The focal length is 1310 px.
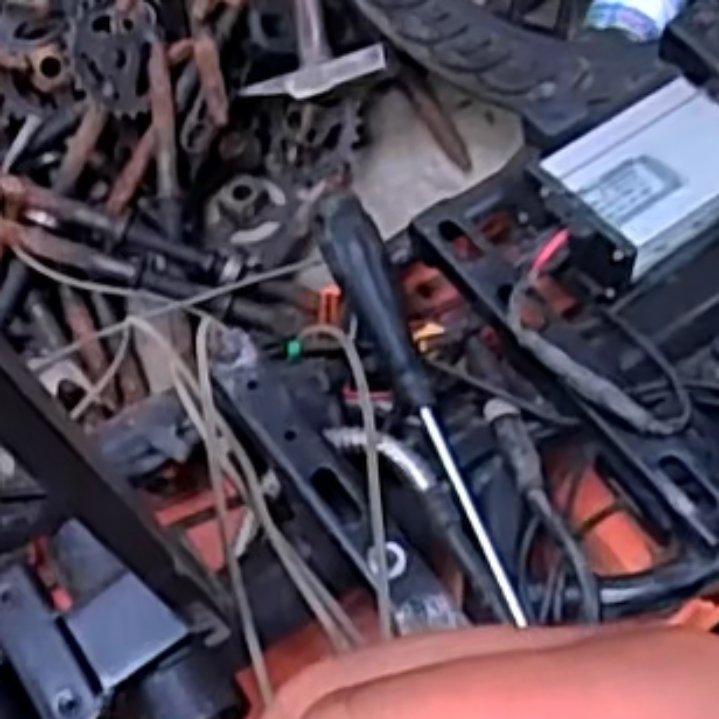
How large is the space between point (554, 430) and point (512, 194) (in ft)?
0.425

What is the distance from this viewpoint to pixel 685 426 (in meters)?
0.581

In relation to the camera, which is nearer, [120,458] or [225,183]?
[120,458]

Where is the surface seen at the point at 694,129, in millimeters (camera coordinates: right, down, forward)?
(166, -115, 657)

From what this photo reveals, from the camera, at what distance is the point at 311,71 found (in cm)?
97.6

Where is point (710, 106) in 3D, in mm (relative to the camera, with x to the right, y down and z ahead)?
(177, -128, 666)

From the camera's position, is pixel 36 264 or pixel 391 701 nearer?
pixel 391 701

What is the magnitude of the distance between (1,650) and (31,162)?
1.687 feet

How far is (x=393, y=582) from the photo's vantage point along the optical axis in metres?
0.535

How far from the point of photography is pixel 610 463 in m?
0.586

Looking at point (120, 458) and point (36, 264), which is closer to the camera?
point (120, 458)

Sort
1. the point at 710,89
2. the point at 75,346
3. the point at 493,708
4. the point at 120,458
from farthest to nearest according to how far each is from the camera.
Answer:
the point at 75,346 > the point at 710,89 > the point at 120,458 > the point at 493,708

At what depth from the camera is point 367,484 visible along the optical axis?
55.4 centimetres

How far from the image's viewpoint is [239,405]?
57.7cm

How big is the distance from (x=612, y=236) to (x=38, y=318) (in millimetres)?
478

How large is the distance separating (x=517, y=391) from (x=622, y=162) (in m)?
0.129

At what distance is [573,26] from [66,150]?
0.414 meters

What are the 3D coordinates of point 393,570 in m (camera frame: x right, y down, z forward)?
(0.013, 0.084, 0.535)

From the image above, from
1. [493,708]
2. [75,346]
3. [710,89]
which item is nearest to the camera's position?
[493,708]

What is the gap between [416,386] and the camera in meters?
0.587

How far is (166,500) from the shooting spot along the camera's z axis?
0.640 metres

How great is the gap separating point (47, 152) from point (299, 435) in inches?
18.47

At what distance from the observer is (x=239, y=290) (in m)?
0.920
